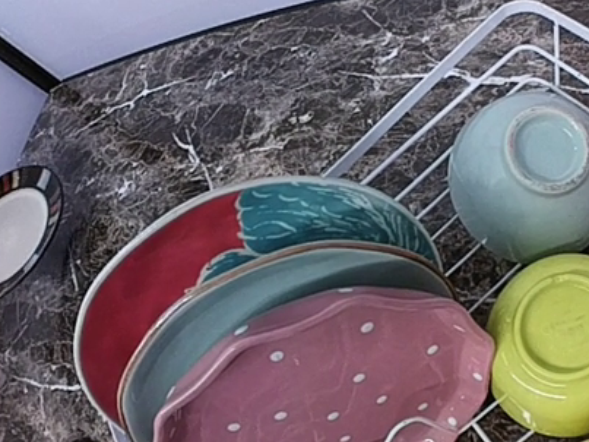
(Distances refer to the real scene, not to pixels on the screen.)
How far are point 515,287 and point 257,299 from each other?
149 millimetres

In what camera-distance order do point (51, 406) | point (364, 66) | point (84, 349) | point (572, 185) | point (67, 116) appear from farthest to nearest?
point (67, 116)
point (51, 406)
point (364, 66)
point (572, 185)
point (84, 349)

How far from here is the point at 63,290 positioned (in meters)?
0.602

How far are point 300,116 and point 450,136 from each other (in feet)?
0.535

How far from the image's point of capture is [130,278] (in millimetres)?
216

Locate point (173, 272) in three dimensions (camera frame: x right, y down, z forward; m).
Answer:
(-0.054, 0.023, 0.219)

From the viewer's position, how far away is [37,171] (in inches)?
26.20

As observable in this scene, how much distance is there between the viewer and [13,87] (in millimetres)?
886

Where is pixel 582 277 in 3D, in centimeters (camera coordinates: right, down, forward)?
(15.5, 3.0, 23.9)

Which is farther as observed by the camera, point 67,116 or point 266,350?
point 67,116

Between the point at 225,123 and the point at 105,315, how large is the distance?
0.372 metres

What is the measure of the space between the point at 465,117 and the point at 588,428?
0.267 metres

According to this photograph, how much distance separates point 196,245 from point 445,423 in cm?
18.7

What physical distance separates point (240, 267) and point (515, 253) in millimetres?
182

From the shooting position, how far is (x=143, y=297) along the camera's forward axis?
21.9 cm

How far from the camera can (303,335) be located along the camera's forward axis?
0.205m

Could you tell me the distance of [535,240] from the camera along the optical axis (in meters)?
0.275

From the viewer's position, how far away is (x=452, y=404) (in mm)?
276

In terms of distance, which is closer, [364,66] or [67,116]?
[364,66]

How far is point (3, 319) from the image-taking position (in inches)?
26.08

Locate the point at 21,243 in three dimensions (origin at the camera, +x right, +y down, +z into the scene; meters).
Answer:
(-0.380, 0.031, 0.628)

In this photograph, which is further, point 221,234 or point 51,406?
point 51,406

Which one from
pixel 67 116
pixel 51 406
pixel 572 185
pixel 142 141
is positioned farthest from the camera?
pixel 67 116
